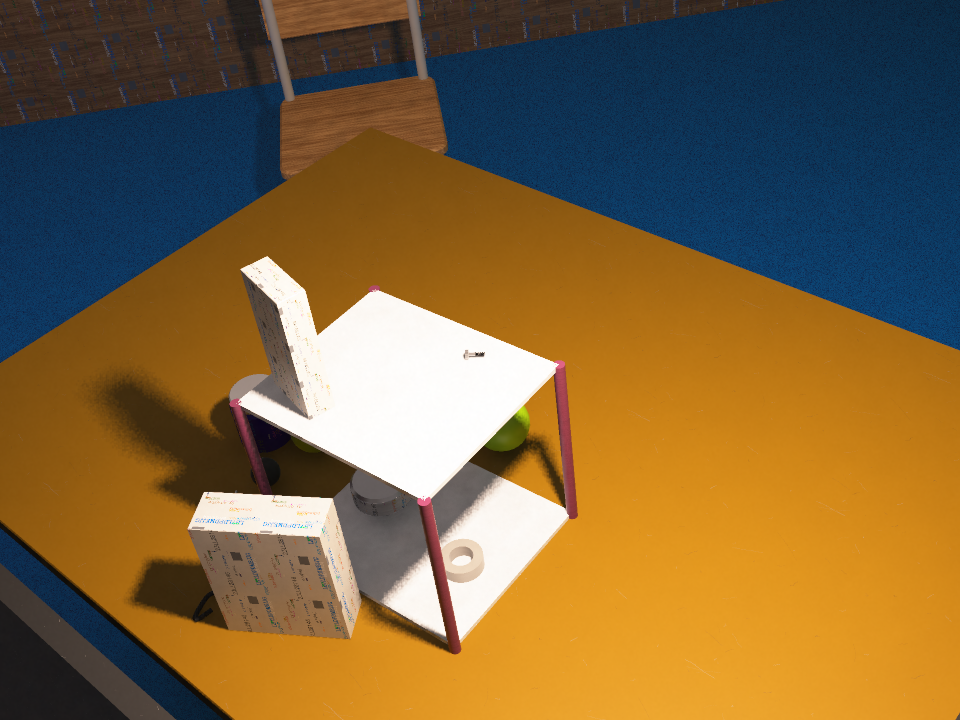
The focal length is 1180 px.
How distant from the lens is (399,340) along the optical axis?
4.898 feet

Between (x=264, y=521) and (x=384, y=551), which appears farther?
(x=384, y=551)

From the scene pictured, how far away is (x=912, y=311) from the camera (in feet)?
10.06

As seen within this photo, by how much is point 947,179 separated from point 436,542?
2.69m

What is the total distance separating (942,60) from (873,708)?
3.21 metres

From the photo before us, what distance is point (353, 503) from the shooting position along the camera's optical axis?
1.66 m

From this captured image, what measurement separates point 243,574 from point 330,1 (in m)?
2.12

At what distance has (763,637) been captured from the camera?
1.43 m

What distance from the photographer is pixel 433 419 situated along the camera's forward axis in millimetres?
1378

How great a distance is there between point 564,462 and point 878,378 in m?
0.53

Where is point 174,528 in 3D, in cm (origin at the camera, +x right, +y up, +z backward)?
(-43.0, -23.7, -166.7)

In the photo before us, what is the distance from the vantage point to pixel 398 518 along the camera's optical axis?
5.332ft

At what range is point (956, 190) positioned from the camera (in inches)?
135.46

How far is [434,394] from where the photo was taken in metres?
1.41

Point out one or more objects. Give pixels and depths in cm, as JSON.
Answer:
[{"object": "box", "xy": [288, 336], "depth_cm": 131.6}]

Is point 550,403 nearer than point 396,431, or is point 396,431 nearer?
point 396,431

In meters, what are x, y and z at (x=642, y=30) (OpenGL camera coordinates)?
(0.605, 1.227, -4.412)

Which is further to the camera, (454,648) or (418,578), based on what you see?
(418,578)
